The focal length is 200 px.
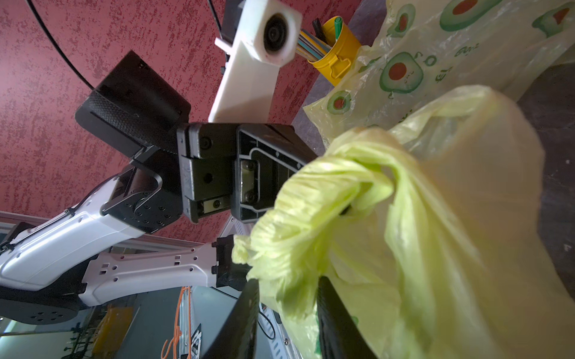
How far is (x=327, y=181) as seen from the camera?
70 millimetres

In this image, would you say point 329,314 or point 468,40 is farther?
point 468,40

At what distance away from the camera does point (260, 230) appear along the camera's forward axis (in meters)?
0.079

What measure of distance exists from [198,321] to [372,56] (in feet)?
2.806

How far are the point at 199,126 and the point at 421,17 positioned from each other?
369 millimetres

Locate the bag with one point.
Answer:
(310,223)

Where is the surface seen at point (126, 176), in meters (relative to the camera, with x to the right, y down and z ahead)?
(-0.185, 0.000, 0.237)

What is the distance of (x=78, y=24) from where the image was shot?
0.394m

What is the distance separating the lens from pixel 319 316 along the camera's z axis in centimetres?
8.5

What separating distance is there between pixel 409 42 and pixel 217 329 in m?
0.772

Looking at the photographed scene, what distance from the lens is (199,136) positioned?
0.392 feet

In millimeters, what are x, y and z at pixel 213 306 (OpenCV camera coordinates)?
(-221, 384, 635)

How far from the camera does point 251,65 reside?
0.138m

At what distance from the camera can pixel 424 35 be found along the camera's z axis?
305mm

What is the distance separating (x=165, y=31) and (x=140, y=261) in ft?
1.471

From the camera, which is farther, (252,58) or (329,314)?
(252,58)

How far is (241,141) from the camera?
0.439 ft

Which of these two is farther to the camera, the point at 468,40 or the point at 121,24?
the point at 121,24
